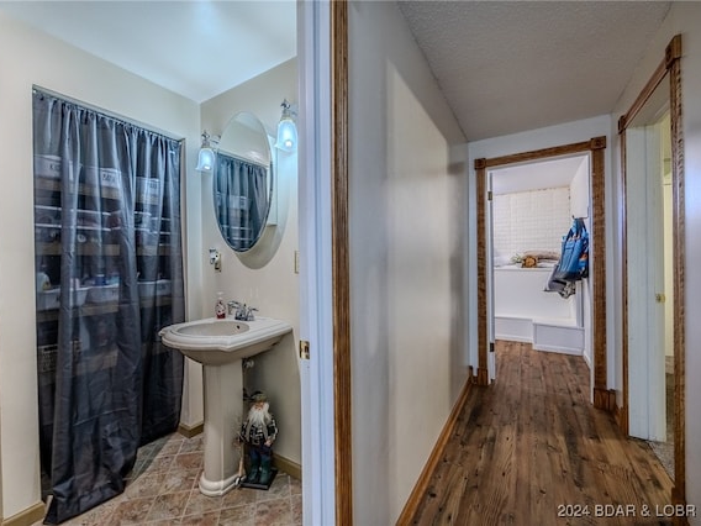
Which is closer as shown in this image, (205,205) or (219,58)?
(219,58)

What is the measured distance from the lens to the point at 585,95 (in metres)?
2.31

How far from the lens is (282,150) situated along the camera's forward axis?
74.9 inches

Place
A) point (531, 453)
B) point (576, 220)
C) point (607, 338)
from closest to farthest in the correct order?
point (531, 453) → point (607, 338) → point (576, 220)

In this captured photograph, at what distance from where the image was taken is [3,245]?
1.44m

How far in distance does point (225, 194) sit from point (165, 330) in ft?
3.04

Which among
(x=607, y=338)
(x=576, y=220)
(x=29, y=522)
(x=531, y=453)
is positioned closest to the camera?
(x=29, y=522)

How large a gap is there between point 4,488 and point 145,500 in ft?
1.93

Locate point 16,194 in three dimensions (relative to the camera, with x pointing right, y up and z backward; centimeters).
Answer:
(-158, 32, -149)

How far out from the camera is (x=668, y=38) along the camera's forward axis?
1.56 metres

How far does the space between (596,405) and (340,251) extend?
9.22ft

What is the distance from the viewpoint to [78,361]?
1.66 m

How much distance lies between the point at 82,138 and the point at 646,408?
149 inches

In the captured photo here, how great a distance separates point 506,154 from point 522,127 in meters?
0.25

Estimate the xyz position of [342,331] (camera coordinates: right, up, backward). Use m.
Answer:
(-0.03, -0.21, -1.01)

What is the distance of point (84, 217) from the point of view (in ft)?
5.71

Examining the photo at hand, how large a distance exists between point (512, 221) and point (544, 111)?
3184mm

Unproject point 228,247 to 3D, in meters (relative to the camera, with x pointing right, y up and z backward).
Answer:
(-0.82, 0.10, -2.16)

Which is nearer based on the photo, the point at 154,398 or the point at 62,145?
the point at 62,145

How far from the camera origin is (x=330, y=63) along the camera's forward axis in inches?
38.7

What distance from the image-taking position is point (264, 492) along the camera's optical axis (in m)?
1.75

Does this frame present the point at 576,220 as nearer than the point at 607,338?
No

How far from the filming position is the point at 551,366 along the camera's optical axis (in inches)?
144
